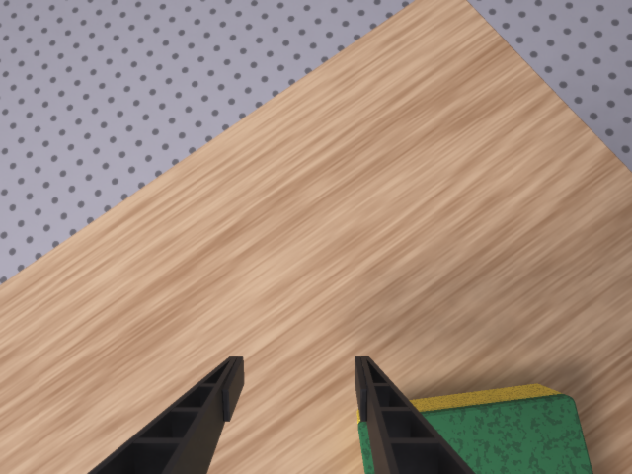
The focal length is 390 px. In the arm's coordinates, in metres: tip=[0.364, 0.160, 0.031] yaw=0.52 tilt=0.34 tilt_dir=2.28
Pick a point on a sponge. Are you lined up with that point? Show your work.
Sponge: at (505, 431)
Spot straight below the gripper: (314, 351)
Error right in the image ≈ 0.087 m
Error up in the image ≈ -0.030 m
Image right, in the arm's axes = (cos(yaw), sin(yaw)) = (cos(0.52), sin(0.52)) = (0.868, 0.497)
Image up, in the arm's axes = (-sin(yaw), cos(yaw)) = (-0.497, 0.868)
Move = error right × image right + error up × image up = 0.087 × (0.868, 0.497) + (-0.030) × (-0.497, 0.868) = (0.090, 0.017) m
New position = tip + move = (0.364, 0.160) + (0.090, 0.017) = (0.454, 0.177) m
Length of the move = √(0.090² + 0.017²) = 0.092 m
Lined up (within 0.02 m)? 0.092 ≥ 0.02, so no
